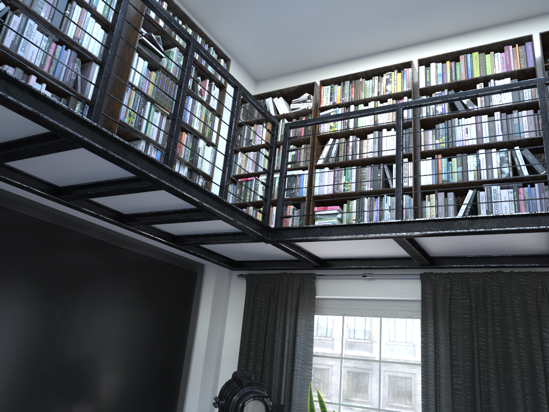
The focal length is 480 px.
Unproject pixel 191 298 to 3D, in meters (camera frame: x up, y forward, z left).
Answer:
(-0.96, 4.12, 0.72)

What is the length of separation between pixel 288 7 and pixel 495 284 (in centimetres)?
276

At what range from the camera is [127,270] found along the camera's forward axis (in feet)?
11.5

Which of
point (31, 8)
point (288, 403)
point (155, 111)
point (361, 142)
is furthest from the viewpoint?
point (361, 142)

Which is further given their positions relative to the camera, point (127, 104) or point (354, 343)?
point (354, 343)

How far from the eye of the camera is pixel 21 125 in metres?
2.10

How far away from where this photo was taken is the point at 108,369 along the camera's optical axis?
3281mm

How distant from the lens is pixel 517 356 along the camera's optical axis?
305 cm

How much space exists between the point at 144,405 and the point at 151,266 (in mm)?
1021

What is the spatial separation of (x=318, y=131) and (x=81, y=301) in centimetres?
238

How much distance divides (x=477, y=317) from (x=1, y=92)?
3106mm

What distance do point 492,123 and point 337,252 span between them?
151cm

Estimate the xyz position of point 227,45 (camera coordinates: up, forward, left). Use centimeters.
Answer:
(139, 469, 46)

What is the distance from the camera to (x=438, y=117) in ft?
12.3

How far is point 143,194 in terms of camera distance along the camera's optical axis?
285 centimetres

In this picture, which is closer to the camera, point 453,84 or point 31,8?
point 31,8

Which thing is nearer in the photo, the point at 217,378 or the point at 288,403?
the point at 288,403

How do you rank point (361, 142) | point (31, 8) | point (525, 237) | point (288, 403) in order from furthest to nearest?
point (361, 142)
point (288, 403)
point (525, 237)
point (31, 8)

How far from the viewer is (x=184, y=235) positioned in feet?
12.0

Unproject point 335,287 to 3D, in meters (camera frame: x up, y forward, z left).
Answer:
(-0.84, 3.94, -0.51)

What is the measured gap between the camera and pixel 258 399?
10.1ft

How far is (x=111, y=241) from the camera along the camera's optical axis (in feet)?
11.2

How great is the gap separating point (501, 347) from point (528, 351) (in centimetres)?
16
